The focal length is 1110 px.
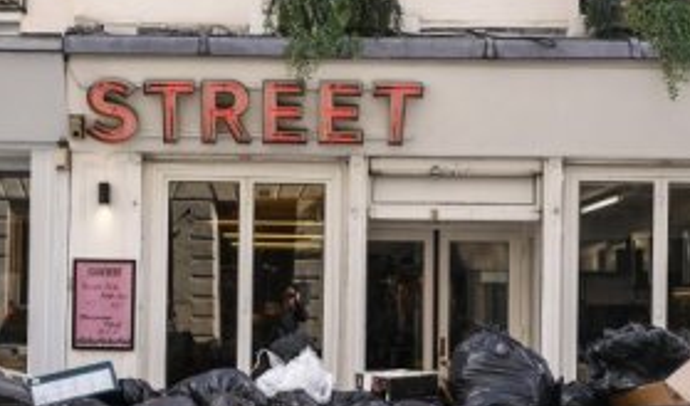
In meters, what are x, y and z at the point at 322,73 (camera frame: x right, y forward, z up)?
(-0.18, 8.48, 0.97)

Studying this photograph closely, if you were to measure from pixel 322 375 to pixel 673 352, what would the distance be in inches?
72.0

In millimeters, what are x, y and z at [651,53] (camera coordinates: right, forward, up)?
(2249, 8506, 1090)

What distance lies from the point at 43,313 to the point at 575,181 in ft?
14.1

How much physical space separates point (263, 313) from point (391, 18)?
2487mm

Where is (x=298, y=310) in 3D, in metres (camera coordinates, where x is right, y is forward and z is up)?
(-0.38, 8.78, -0.86)

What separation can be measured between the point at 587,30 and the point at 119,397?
4.87 meters

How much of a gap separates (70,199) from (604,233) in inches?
165

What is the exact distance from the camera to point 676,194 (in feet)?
29.5

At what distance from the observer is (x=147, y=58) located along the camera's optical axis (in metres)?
8.33

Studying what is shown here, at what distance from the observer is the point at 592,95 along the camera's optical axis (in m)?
8.65

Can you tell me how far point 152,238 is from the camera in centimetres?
864

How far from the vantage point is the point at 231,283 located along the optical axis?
28.8 ft

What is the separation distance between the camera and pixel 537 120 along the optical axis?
28.5 ft

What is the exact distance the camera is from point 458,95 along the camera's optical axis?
8.59 metres

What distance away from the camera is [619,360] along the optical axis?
230 inches

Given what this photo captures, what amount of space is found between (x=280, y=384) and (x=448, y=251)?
3.54m

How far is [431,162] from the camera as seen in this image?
8.73 metres
